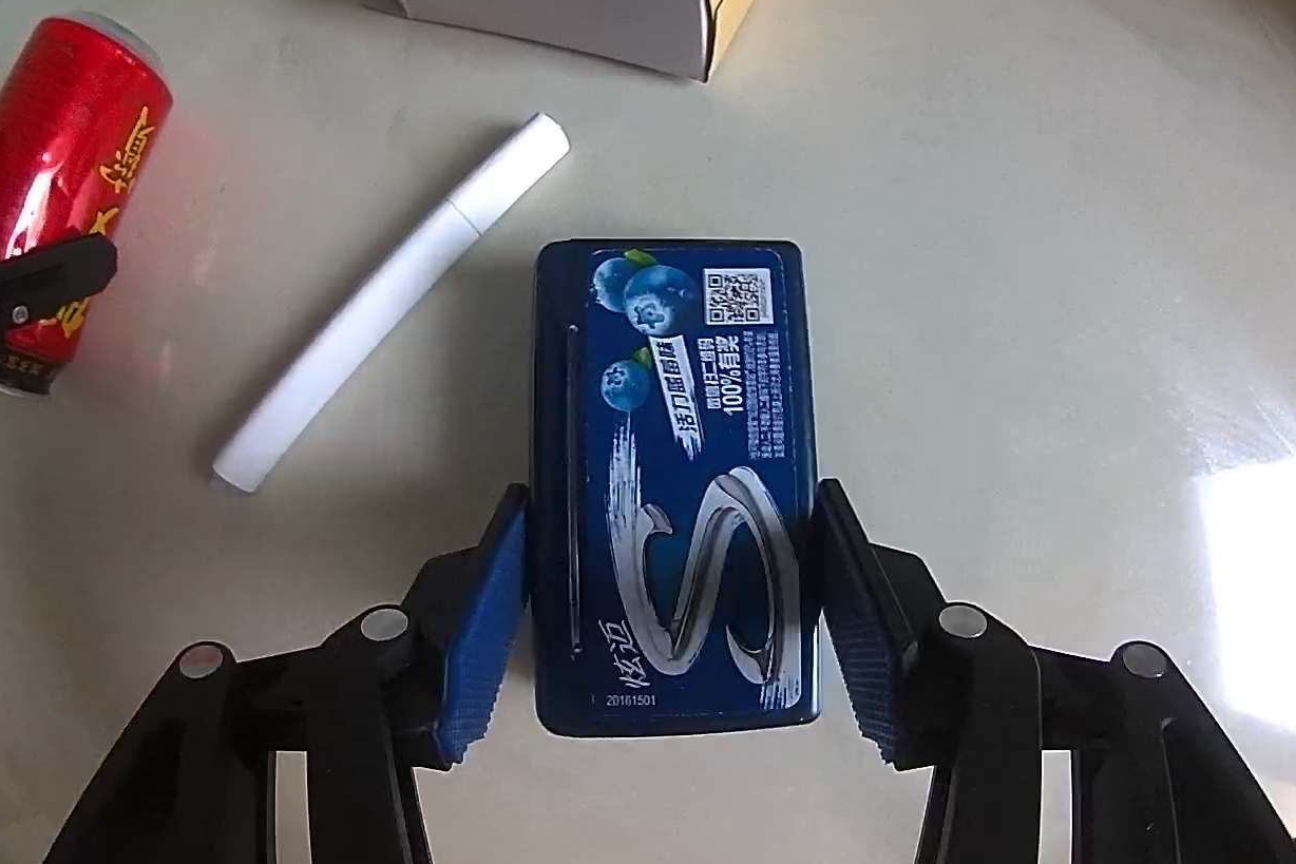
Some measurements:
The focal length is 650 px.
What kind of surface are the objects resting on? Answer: A smooth, pale, slightly shiny surface
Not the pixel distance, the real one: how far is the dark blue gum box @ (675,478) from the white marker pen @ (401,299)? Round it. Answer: 3 in
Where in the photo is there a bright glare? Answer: On the right side, towards the bottom
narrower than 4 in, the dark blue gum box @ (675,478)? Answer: yes
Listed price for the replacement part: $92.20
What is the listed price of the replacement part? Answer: The listed price of the replacement part is $92.20.
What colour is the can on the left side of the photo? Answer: The can is mainly red, with yellow lettering.
